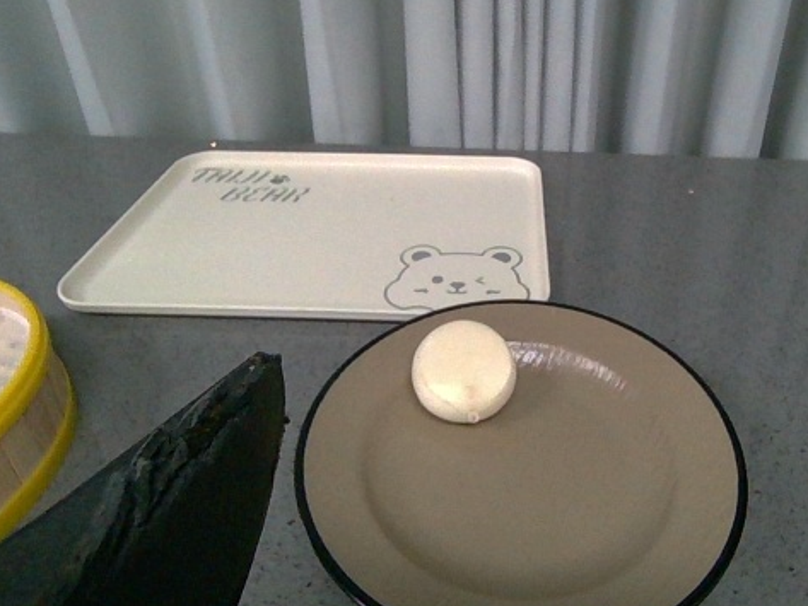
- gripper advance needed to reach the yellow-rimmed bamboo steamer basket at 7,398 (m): 0.176
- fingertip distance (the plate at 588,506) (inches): 10.9
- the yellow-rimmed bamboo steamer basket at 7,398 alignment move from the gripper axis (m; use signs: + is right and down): -0.254, 0.180
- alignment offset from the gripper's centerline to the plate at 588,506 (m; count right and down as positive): 0.042, 0.228
